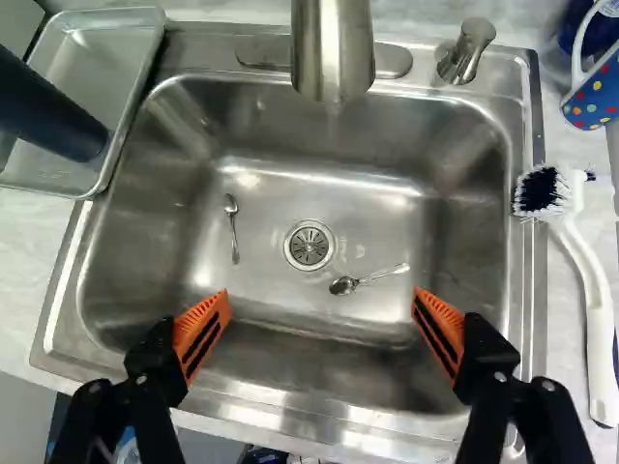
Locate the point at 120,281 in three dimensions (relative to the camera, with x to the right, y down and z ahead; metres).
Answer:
(-0.310, 0.065, 0.360)

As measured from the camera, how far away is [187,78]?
0.357 metres

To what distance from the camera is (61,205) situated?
0.327 m

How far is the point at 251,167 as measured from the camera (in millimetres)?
530

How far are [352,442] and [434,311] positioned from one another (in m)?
0.211

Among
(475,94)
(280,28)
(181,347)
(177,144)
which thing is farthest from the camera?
(177,144)

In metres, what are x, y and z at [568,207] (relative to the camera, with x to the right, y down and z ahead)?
(0.262, -0.035, 0.236)

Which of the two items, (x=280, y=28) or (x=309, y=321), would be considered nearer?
(x=280, y=28)

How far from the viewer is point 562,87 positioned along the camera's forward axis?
31.3 centimetres

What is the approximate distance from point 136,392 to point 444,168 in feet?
1.594

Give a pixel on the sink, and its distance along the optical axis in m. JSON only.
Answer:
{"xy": [241, 290], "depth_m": 0.505}

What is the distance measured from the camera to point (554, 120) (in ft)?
1.001

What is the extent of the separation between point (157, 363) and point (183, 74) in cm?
42.3

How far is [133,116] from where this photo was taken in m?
0.339

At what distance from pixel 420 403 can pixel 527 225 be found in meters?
0.250

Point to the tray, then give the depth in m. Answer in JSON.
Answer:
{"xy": [107, 63], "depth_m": 0.370}

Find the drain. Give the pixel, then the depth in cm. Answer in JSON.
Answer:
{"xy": [309, 246], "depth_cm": 51.7}

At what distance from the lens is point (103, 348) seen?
28.9 cm

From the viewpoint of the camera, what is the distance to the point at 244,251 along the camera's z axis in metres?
0.520
